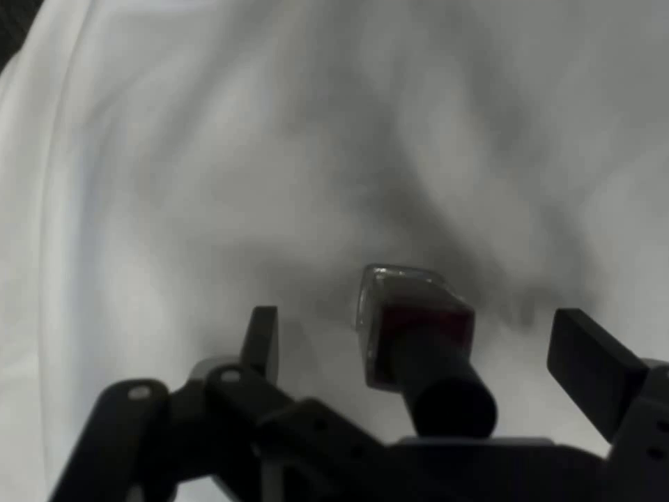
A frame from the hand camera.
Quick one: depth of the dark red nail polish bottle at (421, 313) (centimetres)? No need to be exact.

Around 14 centimetres.

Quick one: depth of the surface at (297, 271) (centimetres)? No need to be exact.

Around 18 centimetres.

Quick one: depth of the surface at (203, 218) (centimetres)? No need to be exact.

Around 17 centimetres.

